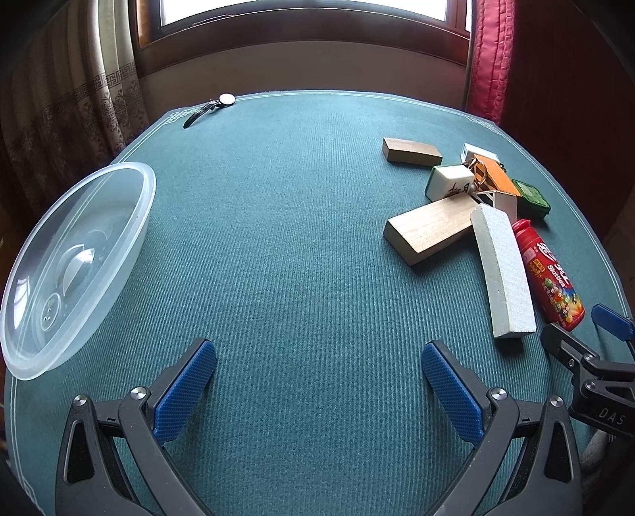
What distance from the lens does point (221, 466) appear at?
75 mm

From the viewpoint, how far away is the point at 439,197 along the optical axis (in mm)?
168

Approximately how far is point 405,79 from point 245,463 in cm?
85.0

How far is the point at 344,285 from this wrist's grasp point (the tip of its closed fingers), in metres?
0.030

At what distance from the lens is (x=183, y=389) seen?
0.249ft

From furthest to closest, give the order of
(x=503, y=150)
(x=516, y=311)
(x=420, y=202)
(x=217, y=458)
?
(x=503, y=150) > (x=420, y=202) > (x=516, y=311) > (x=217, y=458)

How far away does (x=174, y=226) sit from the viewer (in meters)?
0.160

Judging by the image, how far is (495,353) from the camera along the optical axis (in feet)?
0.344

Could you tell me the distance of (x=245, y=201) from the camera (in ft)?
0.570

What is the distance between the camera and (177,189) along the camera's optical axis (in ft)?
0.622

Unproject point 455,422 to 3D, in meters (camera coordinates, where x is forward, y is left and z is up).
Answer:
(0.068, -0.052, -0.059)

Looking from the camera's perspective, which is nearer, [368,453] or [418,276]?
[368,453]

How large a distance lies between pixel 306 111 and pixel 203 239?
26.2cm

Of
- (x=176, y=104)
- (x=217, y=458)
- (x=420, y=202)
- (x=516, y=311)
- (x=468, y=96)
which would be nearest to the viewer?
(x=217, y=458)

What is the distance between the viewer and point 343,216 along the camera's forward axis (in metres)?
0.163

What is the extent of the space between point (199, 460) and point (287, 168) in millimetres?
217

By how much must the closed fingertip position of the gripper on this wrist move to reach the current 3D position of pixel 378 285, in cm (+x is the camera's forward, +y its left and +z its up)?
(0.2, -3.4, 2.5)

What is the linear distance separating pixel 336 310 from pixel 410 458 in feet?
0.276

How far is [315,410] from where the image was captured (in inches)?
3.70

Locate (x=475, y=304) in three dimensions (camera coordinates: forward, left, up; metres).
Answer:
(0.124, -0.095, -0.022)

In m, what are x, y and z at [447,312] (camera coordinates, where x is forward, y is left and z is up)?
(0.121, -0.073, -0.025)

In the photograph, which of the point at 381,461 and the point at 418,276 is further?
the point at 418,276

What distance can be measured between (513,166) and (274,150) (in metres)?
0.339

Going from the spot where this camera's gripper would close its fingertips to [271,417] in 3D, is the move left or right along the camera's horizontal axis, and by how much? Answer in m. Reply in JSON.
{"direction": "left", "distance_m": 0.020}

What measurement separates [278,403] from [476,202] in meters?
0.194

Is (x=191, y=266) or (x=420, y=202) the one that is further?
(x=420, y=202)

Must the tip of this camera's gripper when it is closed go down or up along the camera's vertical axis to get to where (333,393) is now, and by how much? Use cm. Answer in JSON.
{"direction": "down", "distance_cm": 2.2}
